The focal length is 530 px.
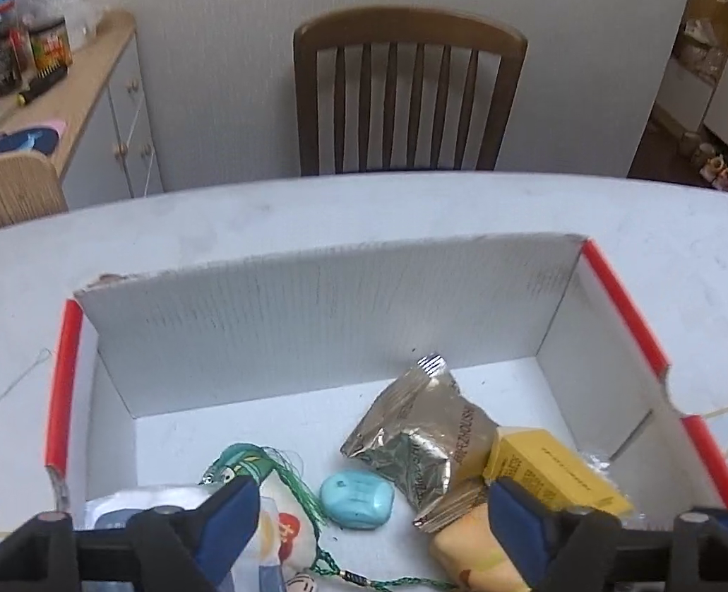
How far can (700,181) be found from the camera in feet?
7.047

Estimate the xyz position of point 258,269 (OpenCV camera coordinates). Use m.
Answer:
(-0.051, -0.013, 0.252)

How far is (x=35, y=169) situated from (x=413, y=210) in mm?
361

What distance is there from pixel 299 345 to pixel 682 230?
1.435ft

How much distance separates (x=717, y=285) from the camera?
43.2cm

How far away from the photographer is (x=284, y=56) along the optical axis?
0.997 meters

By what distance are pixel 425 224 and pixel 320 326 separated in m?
0.198

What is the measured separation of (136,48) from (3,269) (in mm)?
700

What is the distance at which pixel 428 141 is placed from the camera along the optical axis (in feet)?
3.637

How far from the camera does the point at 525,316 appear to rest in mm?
316

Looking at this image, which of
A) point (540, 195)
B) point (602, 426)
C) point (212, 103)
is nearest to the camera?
point (602, 426)

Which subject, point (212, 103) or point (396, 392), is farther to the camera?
point (212, 103)

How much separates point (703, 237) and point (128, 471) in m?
0.575

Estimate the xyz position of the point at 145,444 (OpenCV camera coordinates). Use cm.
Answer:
(-13.2, 8.5, 28.8)

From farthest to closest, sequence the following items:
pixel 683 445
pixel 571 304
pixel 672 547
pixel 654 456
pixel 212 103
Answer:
pixel 212 103, pixel 571 304, pixel 654 456, pixel 683 445, pixel 672 547

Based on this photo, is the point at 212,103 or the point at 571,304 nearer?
the point at 571,304

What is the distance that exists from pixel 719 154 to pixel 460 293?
2.623 m

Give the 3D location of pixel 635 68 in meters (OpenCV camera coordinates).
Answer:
(0.690, -0.616, 1.151)

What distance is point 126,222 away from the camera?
0.438 meters

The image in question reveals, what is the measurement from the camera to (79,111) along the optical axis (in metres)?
0.557

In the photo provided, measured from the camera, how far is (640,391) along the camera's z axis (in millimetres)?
237

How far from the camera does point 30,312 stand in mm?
359

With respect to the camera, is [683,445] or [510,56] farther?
[510,56]
